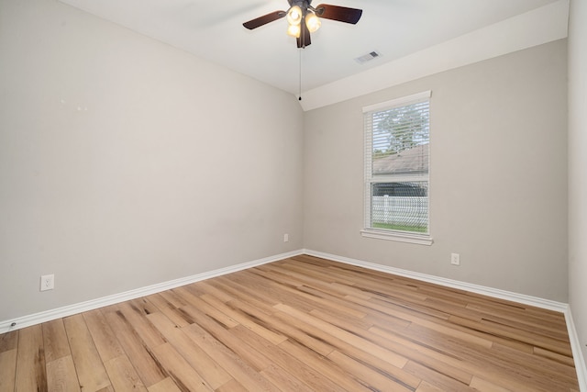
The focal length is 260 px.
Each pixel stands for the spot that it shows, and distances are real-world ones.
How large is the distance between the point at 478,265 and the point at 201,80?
12.6ft

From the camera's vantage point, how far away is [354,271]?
138 inches

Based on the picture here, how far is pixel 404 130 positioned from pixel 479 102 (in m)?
0.83

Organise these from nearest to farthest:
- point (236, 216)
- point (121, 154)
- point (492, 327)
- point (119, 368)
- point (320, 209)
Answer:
point (119, 368)
point (492, 327)
point (121, 154)
point (236, 216)
point (320, 209)

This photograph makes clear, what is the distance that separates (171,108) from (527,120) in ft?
12.1

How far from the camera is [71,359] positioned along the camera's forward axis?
165 centimetres

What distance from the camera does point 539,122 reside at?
242 cm

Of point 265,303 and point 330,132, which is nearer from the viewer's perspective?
point 265,303

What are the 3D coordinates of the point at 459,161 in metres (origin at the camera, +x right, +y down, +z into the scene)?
(1.87, -0.39, 2.87)

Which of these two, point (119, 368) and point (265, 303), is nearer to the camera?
point (119, 368)

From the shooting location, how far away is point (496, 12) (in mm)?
2309

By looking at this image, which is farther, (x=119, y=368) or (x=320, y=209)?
(x=320, y=209)

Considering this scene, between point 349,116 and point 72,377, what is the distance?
3924 mm

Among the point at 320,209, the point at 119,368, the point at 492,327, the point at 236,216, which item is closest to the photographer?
the point at 119,368

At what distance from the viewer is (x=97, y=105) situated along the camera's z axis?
2389 millimetres

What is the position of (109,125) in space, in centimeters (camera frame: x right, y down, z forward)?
(-177, -68, 246)

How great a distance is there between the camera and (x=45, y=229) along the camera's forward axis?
2.14 meters

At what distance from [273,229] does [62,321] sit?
2.55m

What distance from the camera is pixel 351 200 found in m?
3.87

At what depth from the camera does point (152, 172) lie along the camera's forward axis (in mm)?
2756

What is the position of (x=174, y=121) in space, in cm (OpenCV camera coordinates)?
(-136, -85, 292)

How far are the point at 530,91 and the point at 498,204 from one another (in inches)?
44.1

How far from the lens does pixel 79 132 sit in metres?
2.29
